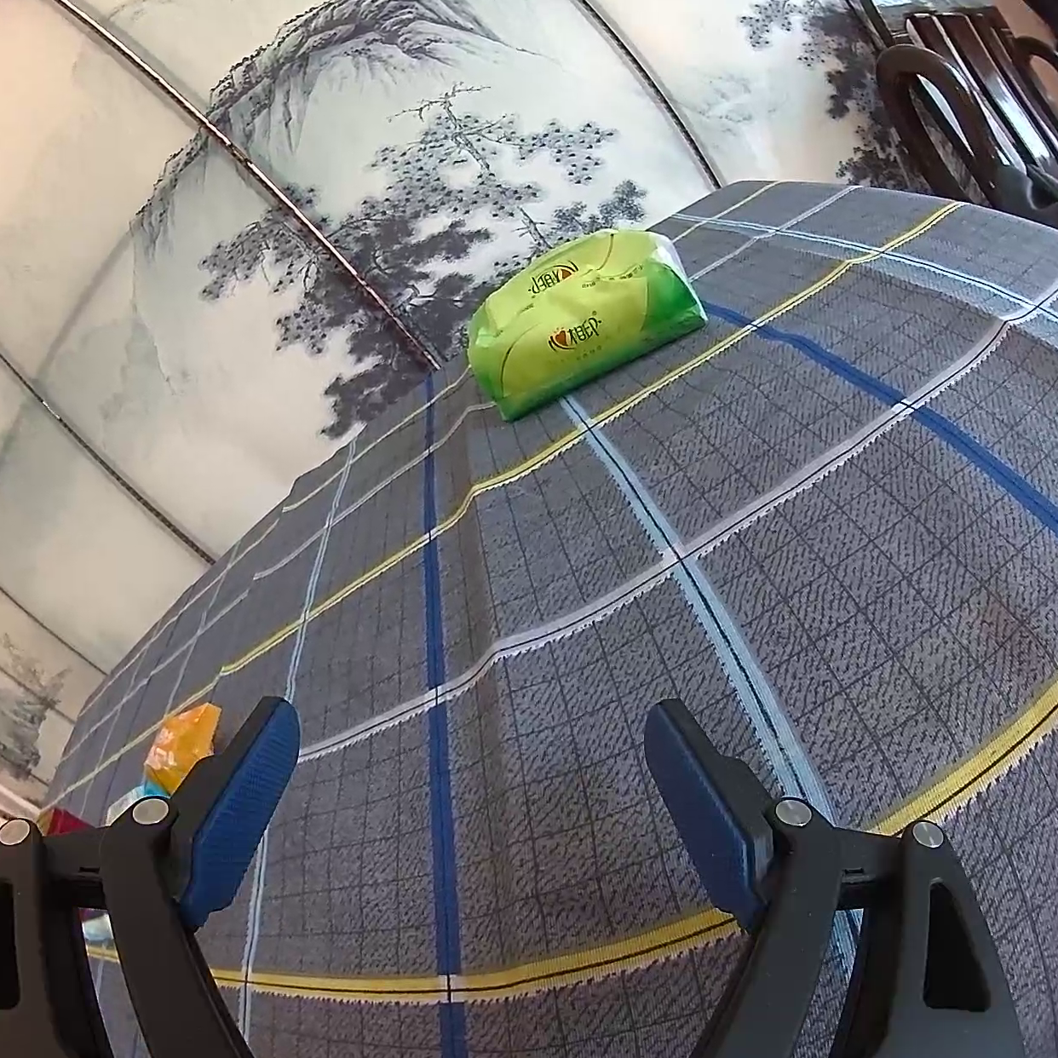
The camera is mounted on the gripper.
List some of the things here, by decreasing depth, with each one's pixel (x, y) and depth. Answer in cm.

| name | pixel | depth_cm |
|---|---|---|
| orange snack packet | [185, 738] | 26.7 |
| green tissue pack | [595, 303] | 25.0 |

